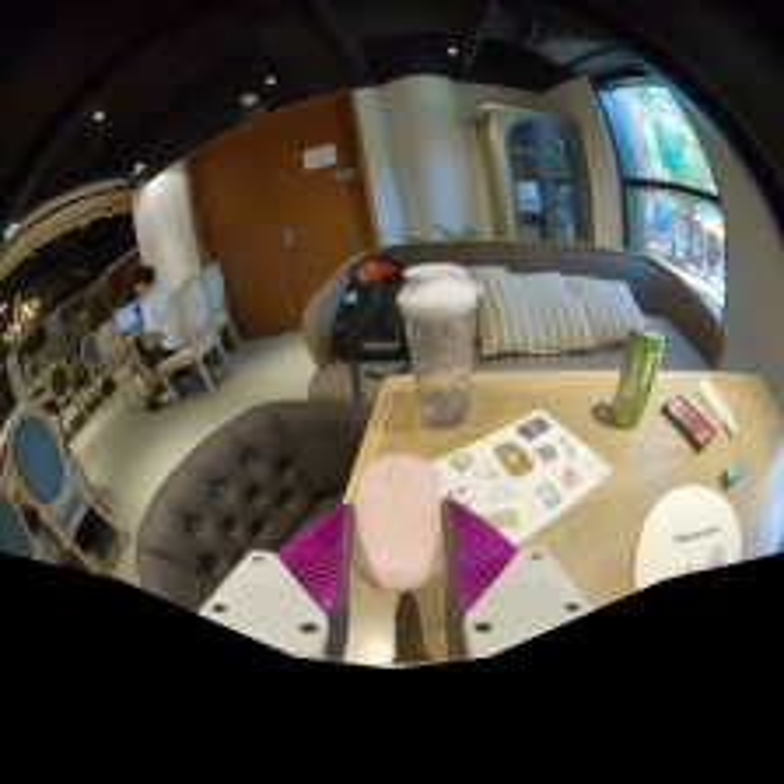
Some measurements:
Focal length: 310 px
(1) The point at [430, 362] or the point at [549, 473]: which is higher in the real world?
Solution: Of the point at [430, 362] and the point at [549, 473], the point at [430, 362] is higher.
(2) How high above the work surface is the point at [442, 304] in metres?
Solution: Measured up from the work surface, the point at [442, 304] is at 0.184m.
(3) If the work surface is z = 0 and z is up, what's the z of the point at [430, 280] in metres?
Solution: Measured up from the work surface, the point at [430, 280] is at 0.208m.
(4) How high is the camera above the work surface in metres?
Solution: The camera is 0.296m above the work surface.
